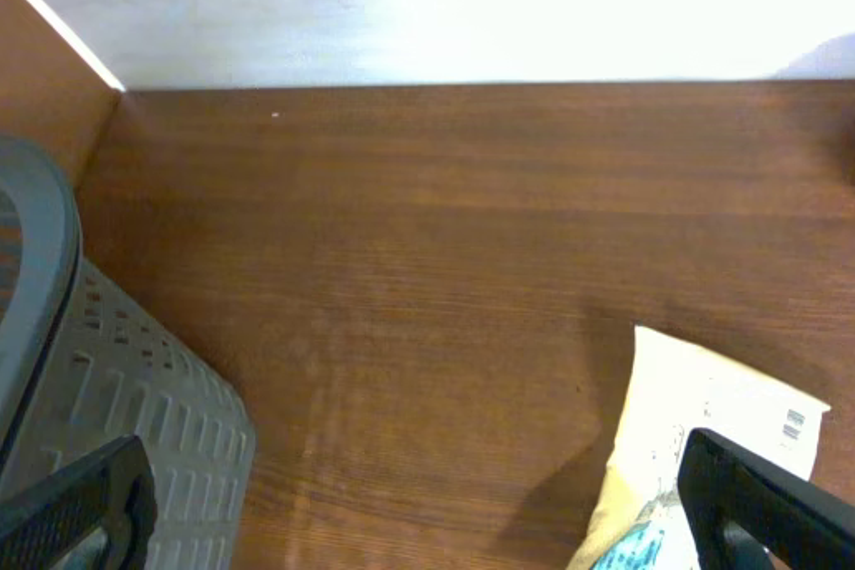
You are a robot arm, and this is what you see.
Input: gripper pushed 7 inches where it points... still short of the grey perforated basket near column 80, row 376? Return a boolean.
Output: False
Input: What's the lateral misalignment of the grey perforated basket relative to the jaws in inches? Digits only. Positive means right.
Output: -5.5
